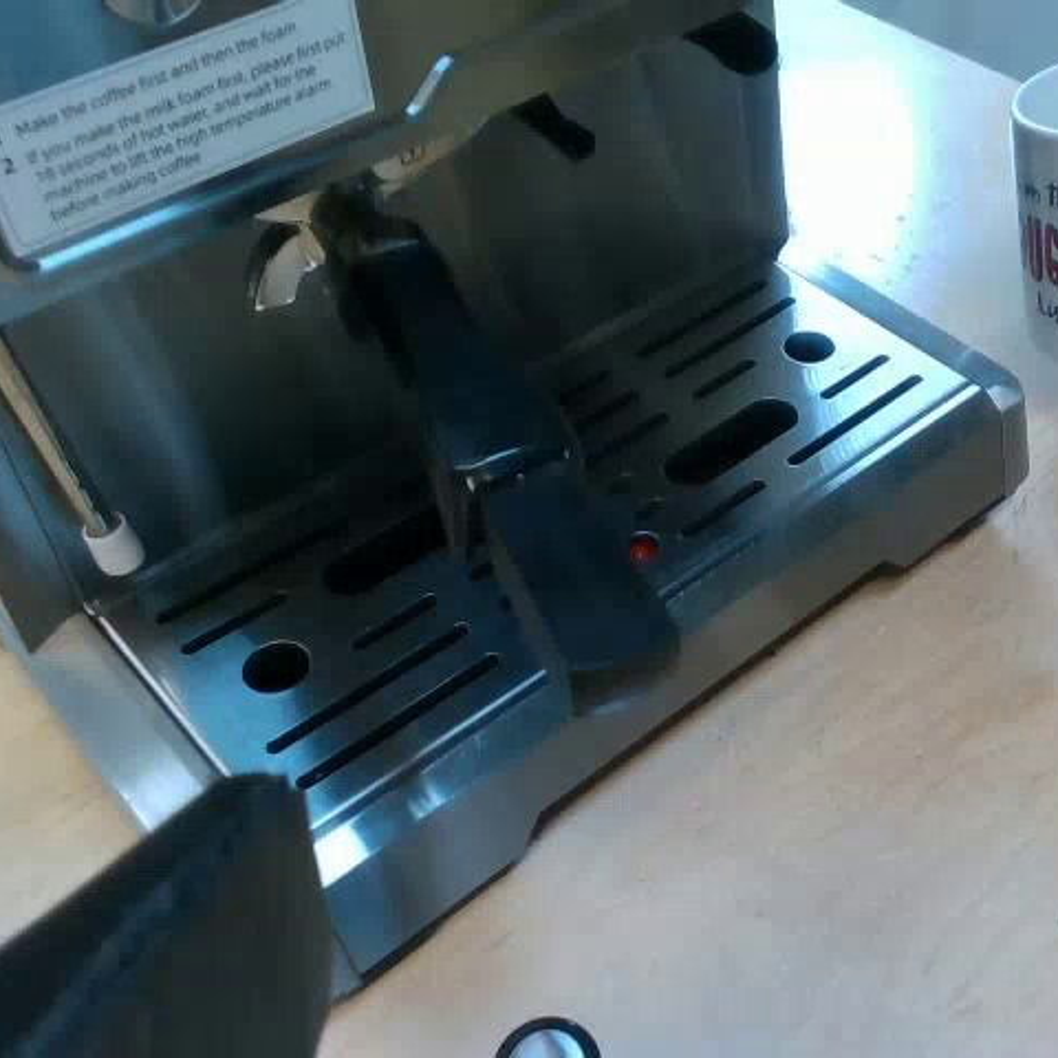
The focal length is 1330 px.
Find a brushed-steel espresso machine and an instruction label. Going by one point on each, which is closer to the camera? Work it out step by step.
Brushed-steel espresso machine: at (417, 430), depth ≈ 25.6 cm
Instruction label: at (71, 155), depth ≈ 21.4 cm
Comparison: 21.4 < 25.6
Closer to the camera: instruction label
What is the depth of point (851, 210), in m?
0.649
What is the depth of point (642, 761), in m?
0.433
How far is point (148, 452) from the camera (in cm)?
38.1
